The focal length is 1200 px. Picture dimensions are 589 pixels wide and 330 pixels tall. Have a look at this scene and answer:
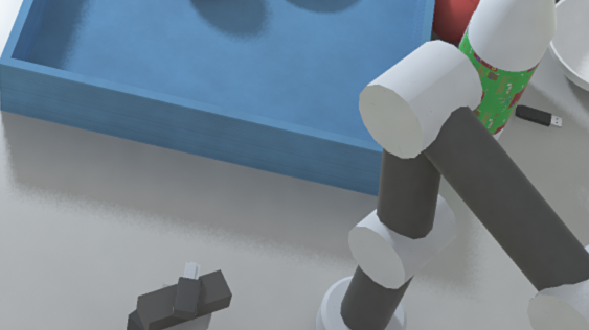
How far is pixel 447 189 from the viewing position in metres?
1.218

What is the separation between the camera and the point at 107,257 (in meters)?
1.110

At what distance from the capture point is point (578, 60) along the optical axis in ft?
4.406

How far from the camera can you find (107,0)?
1.274 m

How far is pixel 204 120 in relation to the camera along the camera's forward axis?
1.140m

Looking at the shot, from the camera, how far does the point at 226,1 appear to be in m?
1.302

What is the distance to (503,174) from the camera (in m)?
0.838

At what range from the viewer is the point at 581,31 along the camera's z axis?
136.3cm
